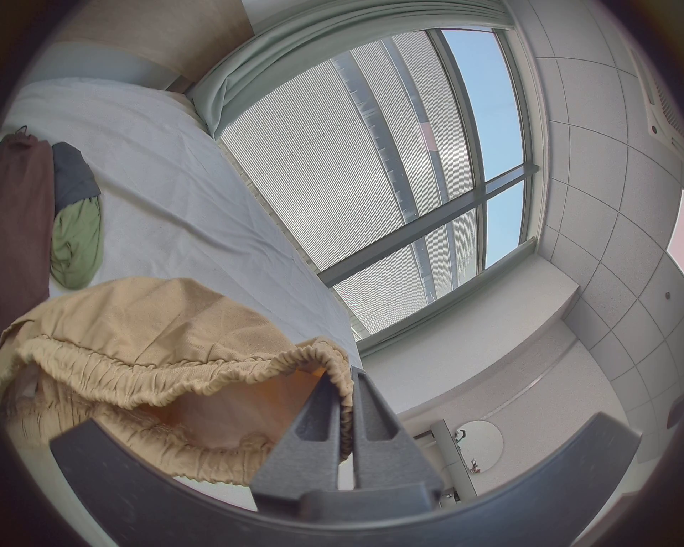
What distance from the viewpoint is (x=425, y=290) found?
1860 mm

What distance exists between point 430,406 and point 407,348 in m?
0.890

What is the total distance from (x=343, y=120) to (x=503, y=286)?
234.2 cm

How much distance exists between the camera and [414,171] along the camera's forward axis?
1198 millimetres

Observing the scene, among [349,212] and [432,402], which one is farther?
[432,402]

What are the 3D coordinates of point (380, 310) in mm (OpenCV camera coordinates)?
(403, 368, 1852)

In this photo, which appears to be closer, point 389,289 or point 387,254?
point 387,254

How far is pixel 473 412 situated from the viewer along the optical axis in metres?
1.544

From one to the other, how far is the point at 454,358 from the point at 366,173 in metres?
1.865

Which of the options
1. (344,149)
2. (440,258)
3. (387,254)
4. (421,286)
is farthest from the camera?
(421,286)

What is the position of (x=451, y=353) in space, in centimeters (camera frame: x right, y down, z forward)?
(112.5, 81.4, 162.8)

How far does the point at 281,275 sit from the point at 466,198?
1635mm

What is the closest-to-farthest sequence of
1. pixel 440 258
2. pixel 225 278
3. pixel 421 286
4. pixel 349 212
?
pixel 225 278
pixel 349 212
pixel 440 258
pixel 421 286

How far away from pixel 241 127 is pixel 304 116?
361 millimetres

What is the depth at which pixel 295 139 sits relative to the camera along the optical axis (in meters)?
0.901

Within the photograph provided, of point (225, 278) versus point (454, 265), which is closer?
point (225, 278)

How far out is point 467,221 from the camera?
149.6 centimetres

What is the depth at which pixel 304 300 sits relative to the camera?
0.915m

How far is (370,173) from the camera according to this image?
1.140m

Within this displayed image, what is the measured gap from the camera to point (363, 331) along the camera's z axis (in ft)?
6.517

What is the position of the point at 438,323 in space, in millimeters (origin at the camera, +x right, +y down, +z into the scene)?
(1084, 559, 1886)

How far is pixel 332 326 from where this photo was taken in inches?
42.79

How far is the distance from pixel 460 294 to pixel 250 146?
227.0 cm
